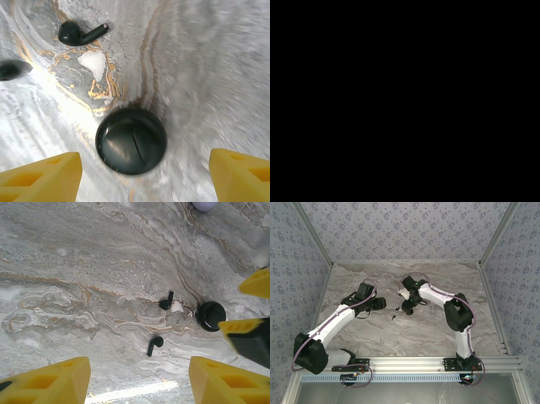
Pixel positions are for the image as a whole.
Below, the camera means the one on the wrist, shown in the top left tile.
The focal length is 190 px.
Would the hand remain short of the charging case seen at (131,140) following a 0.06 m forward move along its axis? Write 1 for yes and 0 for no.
0
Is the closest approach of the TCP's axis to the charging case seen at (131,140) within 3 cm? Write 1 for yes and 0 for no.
1
